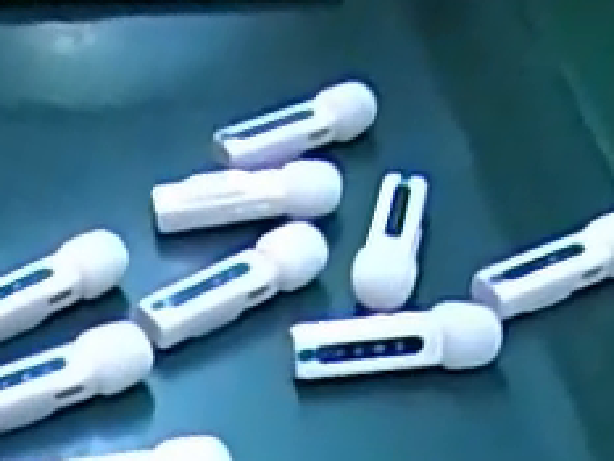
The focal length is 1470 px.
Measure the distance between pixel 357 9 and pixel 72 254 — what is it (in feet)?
0.686

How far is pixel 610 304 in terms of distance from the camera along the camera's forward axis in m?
0.488

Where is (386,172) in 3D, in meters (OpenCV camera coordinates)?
(0.027, -0.020, 0.519)

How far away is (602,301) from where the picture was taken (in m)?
0.488

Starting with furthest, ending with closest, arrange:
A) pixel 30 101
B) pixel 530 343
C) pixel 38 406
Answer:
pixel 30 101 → pixel 530 343 → pixel 38 406

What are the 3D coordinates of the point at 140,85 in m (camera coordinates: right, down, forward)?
(-0.069, -0.060, 0.607)

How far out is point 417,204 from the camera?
501 millimetres

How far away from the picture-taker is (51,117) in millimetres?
595

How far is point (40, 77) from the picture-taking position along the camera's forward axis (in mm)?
602

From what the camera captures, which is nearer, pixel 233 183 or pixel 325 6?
pixel 233 183

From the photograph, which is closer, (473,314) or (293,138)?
(473,314)

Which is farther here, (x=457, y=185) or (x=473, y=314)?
(x=457, y=185)

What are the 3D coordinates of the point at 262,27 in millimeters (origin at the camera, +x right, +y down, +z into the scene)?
(-19, -84, 608)

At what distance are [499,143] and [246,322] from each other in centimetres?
13.4

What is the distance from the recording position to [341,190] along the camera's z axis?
0.504m

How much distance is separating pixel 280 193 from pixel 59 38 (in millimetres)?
165

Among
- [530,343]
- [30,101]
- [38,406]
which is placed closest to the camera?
[38,406]

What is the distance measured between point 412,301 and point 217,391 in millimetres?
66

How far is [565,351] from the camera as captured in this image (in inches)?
18.68

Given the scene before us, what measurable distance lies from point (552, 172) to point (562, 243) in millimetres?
43

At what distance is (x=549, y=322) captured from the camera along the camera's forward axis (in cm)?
47.4

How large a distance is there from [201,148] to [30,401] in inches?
5.48

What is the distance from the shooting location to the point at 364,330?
44.4cm
